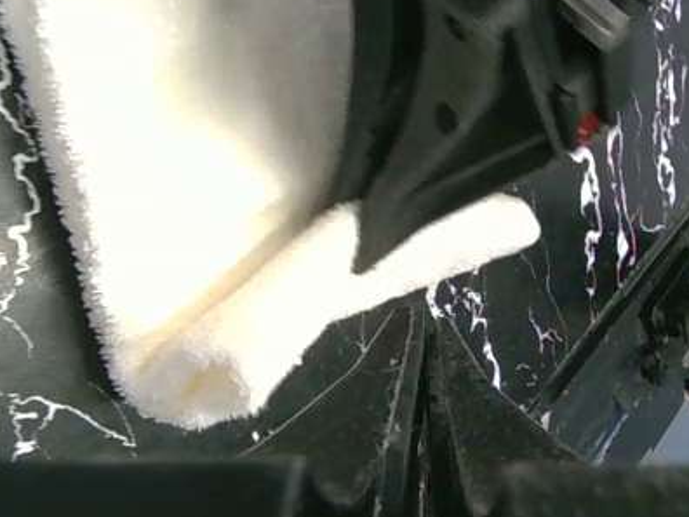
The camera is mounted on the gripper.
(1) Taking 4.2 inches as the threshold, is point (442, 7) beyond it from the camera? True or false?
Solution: True
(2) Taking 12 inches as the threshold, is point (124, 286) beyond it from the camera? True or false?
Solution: False
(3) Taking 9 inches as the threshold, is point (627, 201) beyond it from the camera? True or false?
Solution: True
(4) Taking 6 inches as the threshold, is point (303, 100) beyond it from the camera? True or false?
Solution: True
